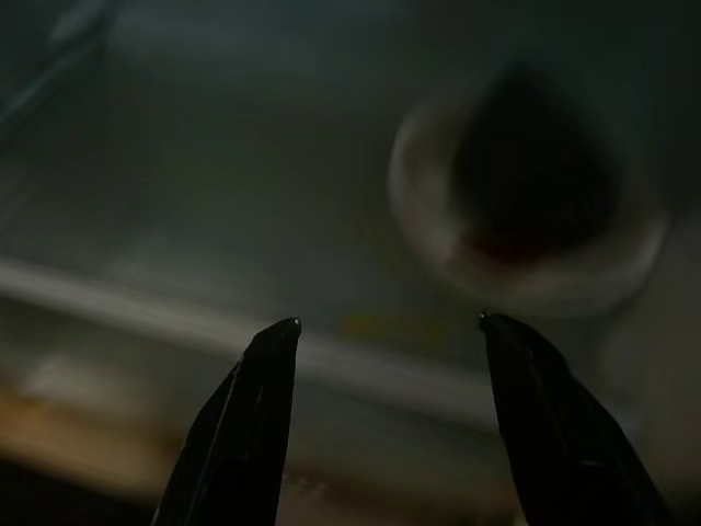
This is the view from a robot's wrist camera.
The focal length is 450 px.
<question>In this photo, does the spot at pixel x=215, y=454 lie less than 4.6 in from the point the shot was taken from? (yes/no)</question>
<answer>yes</answer>
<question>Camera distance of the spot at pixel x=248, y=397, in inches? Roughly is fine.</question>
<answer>3 in</answer>
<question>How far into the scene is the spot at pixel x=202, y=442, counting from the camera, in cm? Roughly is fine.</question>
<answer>7 cm</answer>
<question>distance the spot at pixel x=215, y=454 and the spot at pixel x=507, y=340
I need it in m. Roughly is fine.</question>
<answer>0.06 m</answer>
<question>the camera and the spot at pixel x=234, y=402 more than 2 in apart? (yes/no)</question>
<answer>yes</answer>
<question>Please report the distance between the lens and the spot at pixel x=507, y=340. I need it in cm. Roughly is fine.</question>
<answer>9 cm</answer>
